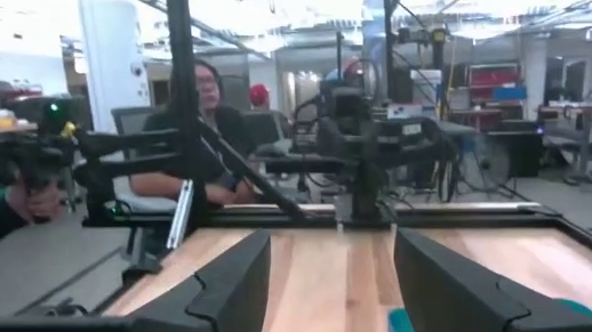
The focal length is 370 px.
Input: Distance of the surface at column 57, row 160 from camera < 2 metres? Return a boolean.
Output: True
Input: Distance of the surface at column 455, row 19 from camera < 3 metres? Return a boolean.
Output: False
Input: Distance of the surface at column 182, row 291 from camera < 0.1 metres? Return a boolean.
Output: True
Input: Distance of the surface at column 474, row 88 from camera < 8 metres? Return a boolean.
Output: True
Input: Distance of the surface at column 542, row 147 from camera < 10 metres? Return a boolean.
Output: True
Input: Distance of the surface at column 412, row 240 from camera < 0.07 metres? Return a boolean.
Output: False
